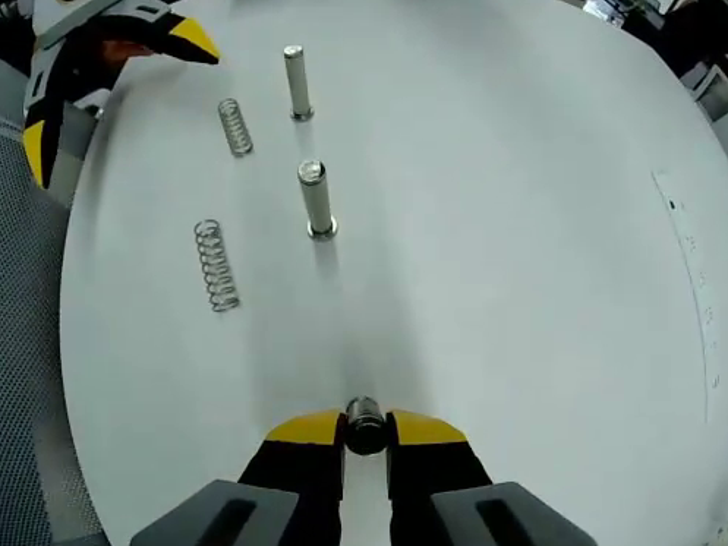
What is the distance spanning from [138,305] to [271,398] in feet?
0.336

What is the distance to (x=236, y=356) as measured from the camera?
0.148 meters

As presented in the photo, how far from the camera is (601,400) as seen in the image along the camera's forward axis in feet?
0.482

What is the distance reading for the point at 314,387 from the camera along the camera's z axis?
0.146m

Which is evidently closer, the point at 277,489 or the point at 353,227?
the point at 277,489

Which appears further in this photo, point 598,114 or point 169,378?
point 598,114

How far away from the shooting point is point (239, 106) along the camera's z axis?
0.200 metres

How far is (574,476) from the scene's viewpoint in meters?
0.131

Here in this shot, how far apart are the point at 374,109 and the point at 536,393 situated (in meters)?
0.214

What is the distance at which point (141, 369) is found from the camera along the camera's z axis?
142mm

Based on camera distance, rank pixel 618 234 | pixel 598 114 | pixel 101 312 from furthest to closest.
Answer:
pixel 598 114 > pixel 618 234 > pixel 101 312

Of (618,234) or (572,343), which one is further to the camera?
(618,234)

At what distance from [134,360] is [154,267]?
60mm

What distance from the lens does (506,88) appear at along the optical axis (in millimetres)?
222

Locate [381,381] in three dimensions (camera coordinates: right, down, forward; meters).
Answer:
(0.009, 0.054, 0.148)

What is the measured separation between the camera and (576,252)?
0.578 feet

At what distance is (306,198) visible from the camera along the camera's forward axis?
0.136 meters

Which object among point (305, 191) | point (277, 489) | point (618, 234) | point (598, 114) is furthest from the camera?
point (598, 114)

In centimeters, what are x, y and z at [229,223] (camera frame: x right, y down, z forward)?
(-8.0, -3.0, 17.1)

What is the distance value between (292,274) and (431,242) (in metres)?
0.079

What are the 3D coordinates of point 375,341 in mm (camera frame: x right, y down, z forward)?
(6, 35, 154)

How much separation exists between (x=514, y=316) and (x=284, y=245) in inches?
5.35

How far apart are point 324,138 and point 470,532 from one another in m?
0.210
